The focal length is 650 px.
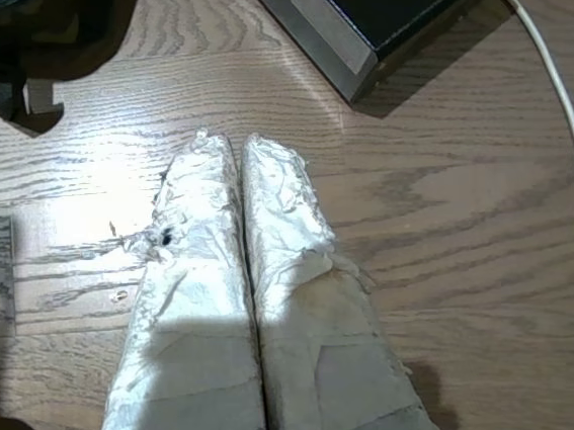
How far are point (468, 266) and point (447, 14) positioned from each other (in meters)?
0.233

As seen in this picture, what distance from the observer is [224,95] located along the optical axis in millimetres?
634

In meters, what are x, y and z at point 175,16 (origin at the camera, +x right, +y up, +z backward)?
(-0.112, 0.198, -0.638)

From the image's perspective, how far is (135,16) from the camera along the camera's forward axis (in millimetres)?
634

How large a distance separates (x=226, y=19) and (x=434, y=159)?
0.795ft

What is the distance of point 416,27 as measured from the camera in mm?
507

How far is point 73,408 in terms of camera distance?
590 millimetres

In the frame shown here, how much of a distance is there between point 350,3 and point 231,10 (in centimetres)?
18.0

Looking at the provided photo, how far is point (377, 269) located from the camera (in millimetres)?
629

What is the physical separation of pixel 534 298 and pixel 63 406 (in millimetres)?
446

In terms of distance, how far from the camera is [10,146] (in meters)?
0.608

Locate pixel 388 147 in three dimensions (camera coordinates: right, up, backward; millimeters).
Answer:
(92, 64, -642)

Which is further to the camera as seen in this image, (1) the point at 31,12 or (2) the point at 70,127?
(2) the point at 70,127

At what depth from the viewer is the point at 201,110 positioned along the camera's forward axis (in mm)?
630

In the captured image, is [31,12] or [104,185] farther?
[104,185]

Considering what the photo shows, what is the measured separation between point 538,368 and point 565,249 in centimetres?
11.2

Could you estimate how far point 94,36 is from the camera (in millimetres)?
623

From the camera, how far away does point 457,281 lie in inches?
25.01

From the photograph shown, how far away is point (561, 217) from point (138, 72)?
0.422 meters

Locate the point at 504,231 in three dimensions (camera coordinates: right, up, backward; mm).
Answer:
(196, -15, -644)
